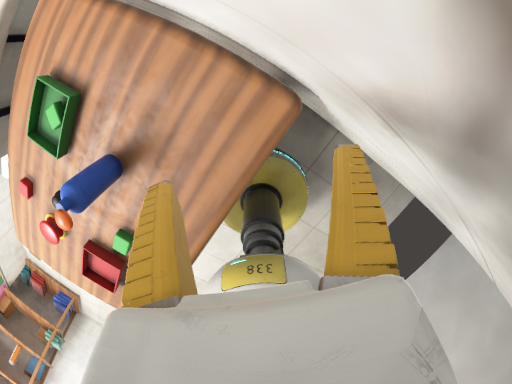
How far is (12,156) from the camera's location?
365 millimetres

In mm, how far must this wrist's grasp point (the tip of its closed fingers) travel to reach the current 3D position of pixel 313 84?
202

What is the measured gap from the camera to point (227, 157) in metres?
0.385

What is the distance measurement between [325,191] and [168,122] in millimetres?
1146

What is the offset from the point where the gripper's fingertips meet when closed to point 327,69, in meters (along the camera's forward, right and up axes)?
(-0.008, 0.060, 0.089)

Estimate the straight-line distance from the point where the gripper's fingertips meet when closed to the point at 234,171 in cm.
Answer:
23.3

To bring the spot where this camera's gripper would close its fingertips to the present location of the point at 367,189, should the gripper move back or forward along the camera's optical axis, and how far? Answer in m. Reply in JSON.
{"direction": "back", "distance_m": 0.073}

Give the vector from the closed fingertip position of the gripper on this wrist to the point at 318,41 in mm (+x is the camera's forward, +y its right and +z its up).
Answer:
(-57, 39, 79)

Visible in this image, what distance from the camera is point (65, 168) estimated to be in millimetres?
388

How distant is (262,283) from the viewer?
450 mm

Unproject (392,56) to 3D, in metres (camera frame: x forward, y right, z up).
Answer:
(0.067, 0.054, 0.053)

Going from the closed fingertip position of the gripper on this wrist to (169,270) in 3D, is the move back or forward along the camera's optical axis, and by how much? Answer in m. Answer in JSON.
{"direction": "back", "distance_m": 0.088}

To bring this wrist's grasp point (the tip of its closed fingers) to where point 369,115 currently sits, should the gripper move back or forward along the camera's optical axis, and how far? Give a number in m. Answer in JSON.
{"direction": "forward", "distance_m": 0.042}

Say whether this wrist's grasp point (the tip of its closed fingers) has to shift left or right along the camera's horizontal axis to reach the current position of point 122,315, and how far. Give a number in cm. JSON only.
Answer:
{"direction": "left", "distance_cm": 3.4}

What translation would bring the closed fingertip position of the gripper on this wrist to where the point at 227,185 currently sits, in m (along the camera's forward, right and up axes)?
(0.242, -0.050, 0.002)

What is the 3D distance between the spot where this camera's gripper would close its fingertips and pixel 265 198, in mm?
768

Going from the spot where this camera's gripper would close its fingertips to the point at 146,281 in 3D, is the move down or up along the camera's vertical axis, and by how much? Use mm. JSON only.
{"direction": "down", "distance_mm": 43}

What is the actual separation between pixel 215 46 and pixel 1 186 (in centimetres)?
229.9

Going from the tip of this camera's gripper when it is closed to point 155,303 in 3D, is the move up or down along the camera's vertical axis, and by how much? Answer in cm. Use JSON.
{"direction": "down", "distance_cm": 4.5}

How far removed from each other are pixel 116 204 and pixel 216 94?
1.035 feet
